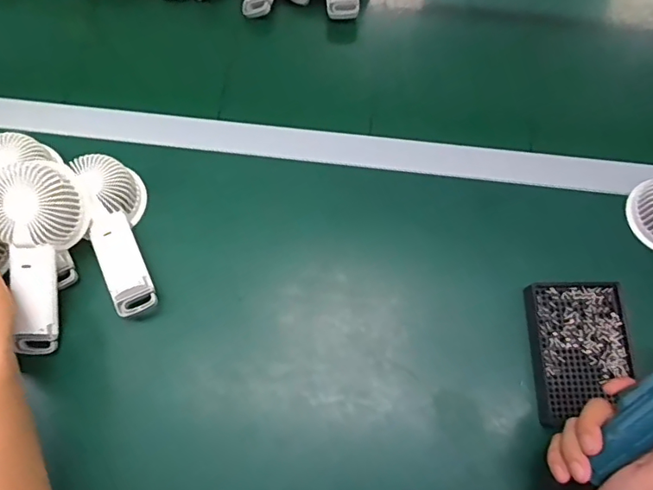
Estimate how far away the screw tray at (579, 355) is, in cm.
48.0
